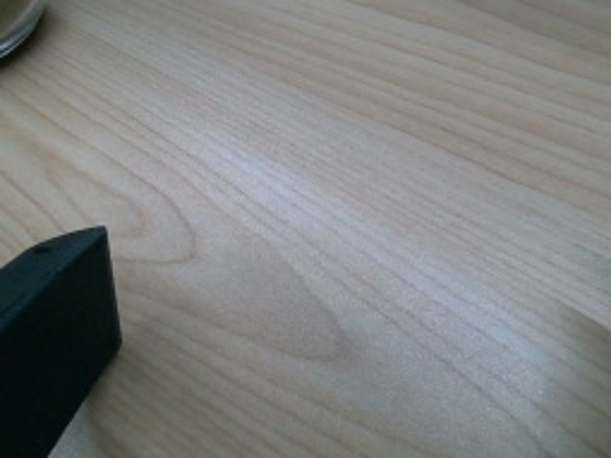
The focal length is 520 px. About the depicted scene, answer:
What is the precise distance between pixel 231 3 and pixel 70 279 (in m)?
0.16

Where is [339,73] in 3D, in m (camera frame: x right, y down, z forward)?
(0.012, -0.054, 0.179)

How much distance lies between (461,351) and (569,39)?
13.5 centimetres

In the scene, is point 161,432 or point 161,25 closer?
point 161,432

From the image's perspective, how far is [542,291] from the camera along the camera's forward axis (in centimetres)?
13.0

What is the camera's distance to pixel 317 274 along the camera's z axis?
134 millimetres

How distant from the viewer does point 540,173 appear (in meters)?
0.15

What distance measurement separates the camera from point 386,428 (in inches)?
4.41

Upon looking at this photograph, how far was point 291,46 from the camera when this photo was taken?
7.39 inches

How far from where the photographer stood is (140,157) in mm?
158

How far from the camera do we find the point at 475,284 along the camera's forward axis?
13.1 cm

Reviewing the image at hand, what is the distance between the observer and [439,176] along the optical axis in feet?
0.50

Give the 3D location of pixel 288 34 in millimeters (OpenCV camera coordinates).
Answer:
(-6, -73, 192)

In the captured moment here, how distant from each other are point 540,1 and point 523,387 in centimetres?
16.1

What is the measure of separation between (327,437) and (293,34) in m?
0.14

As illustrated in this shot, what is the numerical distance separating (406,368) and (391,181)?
0.182ft

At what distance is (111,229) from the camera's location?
0.14 metres

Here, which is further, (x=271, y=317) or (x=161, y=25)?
(x=161, y=25)

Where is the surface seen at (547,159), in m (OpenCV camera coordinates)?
(0.073, -0.021, 0.155)

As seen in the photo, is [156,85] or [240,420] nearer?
[240,420]

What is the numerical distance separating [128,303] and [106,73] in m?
0.09
